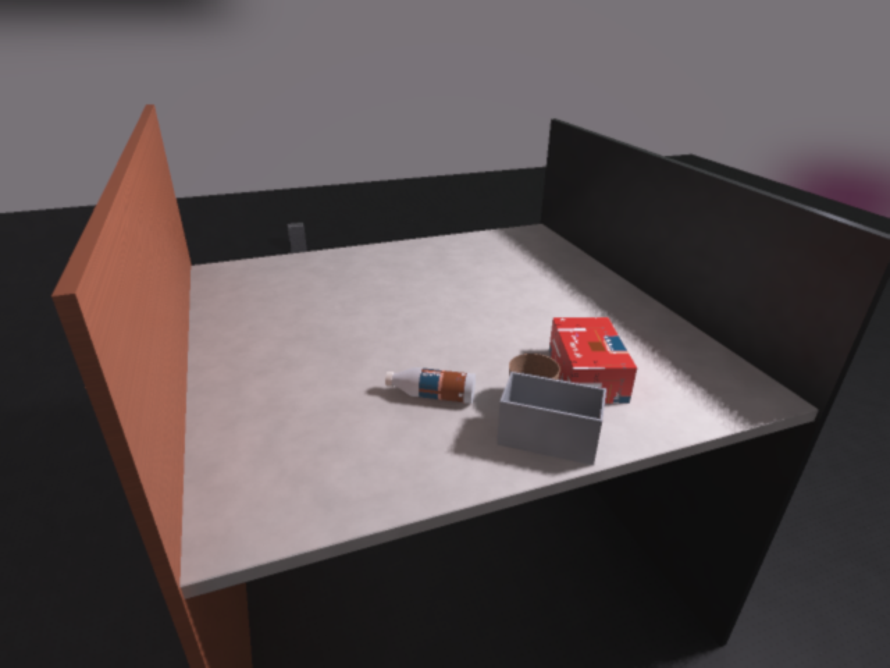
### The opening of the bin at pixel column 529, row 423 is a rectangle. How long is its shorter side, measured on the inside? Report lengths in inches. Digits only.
4

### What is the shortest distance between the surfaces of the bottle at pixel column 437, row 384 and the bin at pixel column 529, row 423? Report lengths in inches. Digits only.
3

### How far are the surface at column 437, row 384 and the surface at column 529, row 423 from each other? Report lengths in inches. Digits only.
8

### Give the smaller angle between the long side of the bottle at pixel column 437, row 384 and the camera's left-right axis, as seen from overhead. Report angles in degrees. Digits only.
10

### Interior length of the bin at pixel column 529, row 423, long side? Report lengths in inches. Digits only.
7

